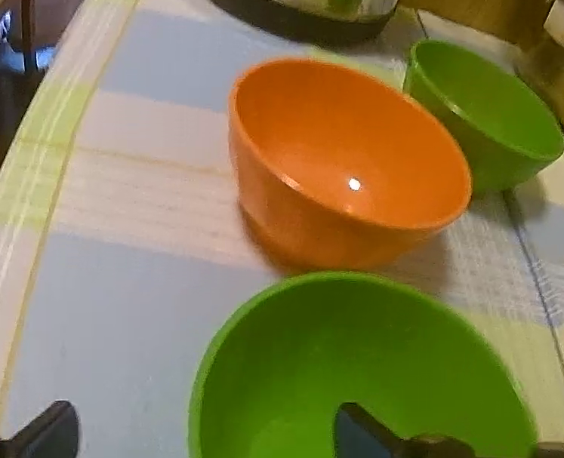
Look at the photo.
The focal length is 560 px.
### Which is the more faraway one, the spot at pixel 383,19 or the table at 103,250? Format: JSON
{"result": "spot at pixel 383,19"}

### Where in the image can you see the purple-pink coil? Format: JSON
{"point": null}

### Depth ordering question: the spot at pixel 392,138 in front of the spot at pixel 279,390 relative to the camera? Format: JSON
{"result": false}

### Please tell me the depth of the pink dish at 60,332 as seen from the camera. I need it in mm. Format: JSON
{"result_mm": null}

